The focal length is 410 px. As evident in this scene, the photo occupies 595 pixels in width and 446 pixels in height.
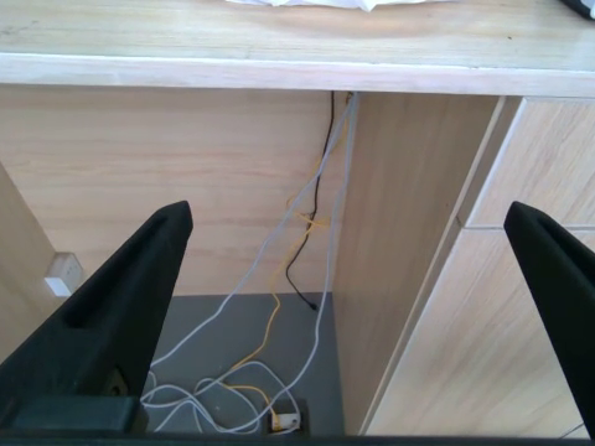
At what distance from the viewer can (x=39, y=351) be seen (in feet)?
0.25

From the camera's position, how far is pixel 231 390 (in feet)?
3.47

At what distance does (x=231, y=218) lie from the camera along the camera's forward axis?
1.02m

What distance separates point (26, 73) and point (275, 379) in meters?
0.97

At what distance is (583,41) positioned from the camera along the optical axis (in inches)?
11.15

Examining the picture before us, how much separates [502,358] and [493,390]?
4.34 inches

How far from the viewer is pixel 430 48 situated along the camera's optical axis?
0.854 ft

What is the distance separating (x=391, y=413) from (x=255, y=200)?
542mm

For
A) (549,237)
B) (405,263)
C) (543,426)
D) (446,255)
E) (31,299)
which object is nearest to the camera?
(549,237)

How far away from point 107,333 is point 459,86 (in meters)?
0.24

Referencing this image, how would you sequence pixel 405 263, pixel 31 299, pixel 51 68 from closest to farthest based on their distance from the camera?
pixel 51 68 < pixel 405 263 < pixel 31 299

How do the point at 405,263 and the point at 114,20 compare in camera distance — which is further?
the point at 405,263

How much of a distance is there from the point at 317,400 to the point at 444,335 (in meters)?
0.65

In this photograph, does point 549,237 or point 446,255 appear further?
point 446,255

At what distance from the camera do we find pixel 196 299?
4.047 ft

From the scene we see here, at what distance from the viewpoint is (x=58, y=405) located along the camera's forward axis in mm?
66

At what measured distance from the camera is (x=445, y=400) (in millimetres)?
627

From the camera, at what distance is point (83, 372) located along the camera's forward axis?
72 mm

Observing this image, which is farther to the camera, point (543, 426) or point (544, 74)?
point (543, 426)

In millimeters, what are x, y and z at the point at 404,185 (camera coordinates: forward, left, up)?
(508, -135, 46)

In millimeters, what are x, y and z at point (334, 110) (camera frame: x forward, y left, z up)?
(810, -74, 218)

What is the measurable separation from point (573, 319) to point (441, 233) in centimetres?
29.1

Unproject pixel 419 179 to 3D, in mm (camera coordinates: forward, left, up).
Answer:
(452, -136, 48)
